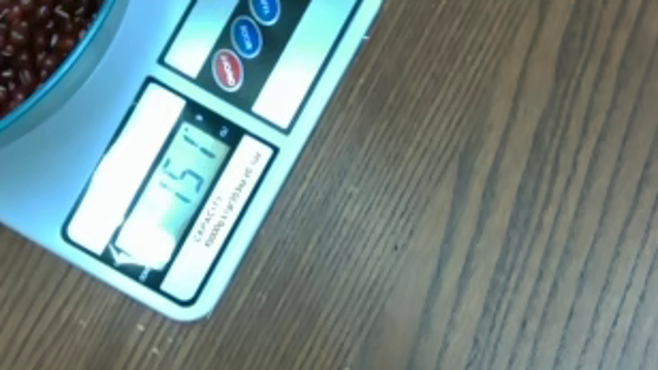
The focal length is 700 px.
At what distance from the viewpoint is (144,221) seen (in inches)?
9.66

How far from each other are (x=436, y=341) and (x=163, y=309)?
0.336ft

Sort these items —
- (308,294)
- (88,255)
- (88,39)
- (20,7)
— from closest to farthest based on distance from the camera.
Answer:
(88,39), (20,7), (88,255), (308,294)

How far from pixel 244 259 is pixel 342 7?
102 millimetres

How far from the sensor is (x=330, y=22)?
26.2cm

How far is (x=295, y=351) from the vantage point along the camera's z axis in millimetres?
261

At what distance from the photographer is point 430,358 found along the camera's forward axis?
0.875 feet

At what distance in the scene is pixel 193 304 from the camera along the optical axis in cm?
24.6

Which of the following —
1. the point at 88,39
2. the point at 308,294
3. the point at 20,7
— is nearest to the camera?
the point at 88,39

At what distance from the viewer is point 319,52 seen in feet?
0.856

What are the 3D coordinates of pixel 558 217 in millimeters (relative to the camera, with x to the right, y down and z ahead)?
(85, 12, 278)

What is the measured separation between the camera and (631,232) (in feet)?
0.920

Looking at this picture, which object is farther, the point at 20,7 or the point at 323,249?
the point at 323,249

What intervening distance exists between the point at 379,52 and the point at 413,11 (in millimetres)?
21

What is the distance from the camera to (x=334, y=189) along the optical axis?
0.885 ft

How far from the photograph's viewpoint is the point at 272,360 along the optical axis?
0.852ft

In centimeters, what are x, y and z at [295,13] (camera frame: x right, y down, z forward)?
(-1.3, -6.4, 26.0)

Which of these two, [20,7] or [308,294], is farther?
[308,294]

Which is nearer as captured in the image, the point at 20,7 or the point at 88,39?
the point at 88,39

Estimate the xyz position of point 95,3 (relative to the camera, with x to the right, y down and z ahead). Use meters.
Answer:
(-0.077, -0.060, 0.219)

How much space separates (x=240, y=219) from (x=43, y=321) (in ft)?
0.283

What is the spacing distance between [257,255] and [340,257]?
31mm

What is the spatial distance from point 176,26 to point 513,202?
14.3 cm
